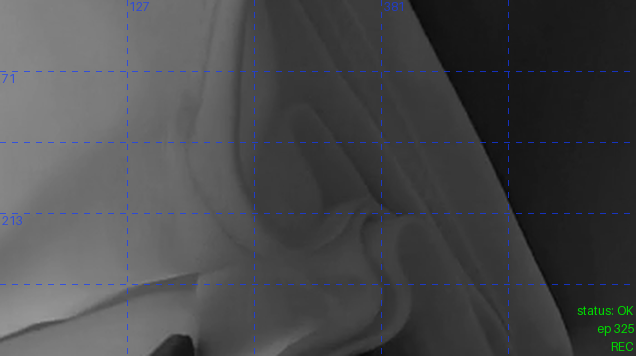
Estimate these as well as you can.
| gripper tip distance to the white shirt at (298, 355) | 24 mm |
